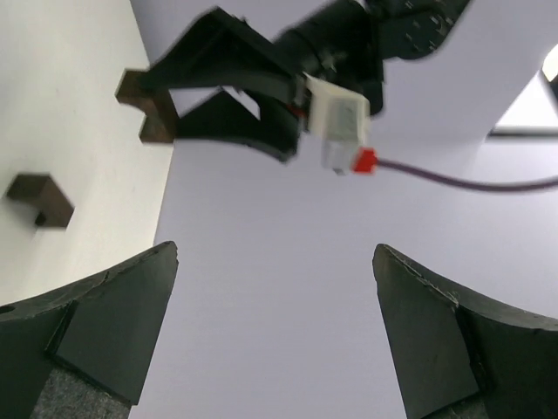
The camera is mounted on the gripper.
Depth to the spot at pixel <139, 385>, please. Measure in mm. 115 millimetres
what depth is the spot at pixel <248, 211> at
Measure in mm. 821 millimetres
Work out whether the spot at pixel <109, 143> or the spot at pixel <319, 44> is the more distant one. the spot at pixel <109, 143>
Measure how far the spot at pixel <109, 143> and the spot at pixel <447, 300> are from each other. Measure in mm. 566 millimetres
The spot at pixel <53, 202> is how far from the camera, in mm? 343 millimetres
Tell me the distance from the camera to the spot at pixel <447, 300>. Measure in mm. 84 millimetres
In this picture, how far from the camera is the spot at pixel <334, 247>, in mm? 774 millimetres
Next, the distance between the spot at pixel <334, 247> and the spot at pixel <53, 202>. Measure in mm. 559 millimetres
